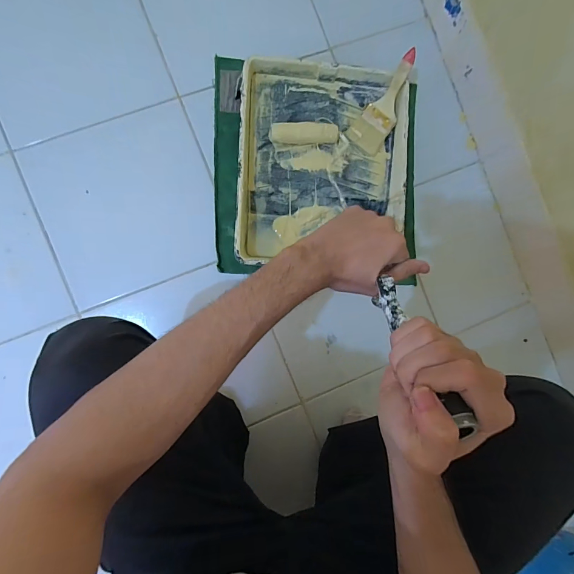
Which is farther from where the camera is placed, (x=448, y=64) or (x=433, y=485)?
(x=448, y=64)

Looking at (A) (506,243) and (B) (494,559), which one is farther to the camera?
(A) (506,243)

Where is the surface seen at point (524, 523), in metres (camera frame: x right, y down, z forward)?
(0.247, 0.246, 0.360)

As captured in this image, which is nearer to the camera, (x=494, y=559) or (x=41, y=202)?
(x=494, y=559)

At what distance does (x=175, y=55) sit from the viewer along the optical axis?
62.1cm

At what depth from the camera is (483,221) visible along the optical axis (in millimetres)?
703

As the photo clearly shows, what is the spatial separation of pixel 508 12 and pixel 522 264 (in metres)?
0.42

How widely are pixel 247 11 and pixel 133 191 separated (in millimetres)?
404

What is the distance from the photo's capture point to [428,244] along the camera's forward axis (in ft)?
2.18

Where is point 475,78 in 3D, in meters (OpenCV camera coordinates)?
(0.344, -0.381, 0.631)

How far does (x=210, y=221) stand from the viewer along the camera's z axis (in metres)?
0.63

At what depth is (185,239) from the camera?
649mm

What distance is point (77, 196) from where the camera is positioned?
0.60 meters

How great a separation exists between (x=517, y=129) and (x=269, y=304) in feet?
1.88

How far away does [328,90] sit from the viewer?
605mm

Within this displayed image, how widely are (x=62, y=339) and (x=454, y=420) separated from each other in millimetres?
319

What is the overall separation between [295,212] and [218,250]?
15.5 cm

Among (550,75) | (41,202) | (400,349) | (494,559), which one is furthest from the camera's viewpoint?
(41,202)

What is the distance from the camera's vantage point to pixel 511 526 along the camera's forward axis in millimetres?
366

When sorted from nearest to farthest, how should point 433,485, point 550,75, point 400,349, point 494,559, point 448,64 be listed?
1. point 400,349
2. point 433,485
3. point 494,559
4. point 550,75
5. point 448,64

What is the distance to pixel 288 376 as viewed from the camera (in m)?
0.64

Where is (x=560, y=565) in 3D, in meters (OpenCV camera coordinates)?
(0.480, 0.489, 0.606)

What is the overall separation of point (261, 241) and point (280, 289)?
333 mm
